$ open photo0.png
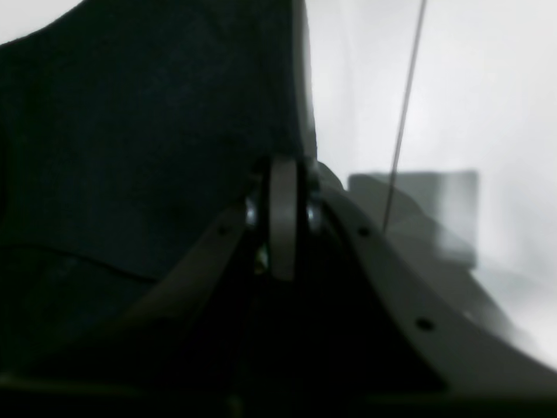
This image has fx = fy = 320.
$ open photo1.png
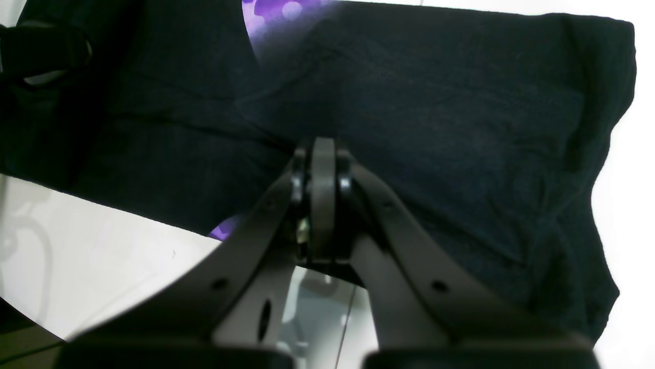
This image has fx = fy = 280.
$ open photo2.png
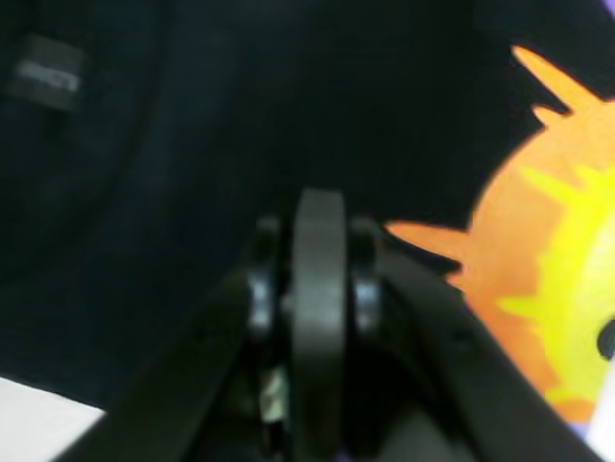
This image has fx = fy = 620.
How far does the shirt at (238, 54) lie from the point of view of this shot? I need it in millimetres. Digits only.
238
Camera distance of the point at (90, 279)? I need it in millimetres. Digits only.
247
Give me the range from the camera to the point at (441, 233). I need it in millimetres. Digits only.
195
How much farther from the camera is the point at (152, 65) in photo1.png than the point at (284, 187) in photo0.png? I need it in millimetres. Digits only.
131
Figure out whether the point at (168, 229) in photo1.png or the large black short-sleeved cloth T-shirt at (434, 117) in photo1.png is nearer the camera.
large black short-sleeved cloth T-shirt at (434, 117) in photo1.png
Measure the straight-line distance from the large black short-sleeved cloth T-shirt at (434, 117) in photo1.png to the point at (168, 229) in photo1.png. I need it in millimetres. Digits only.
217
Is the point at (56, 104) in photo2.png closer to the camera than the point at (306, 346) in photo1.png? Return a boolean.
false
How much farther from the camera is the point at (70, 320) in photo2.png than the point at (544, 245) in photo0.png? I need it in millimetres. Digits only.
138
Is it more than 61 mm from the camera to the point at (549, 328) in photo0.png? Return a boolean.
true
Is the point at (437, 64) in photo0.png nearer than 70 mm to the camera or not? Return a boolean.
false
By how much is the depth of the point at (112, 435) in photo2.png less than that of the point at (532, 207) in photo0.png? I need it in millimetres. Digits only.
42
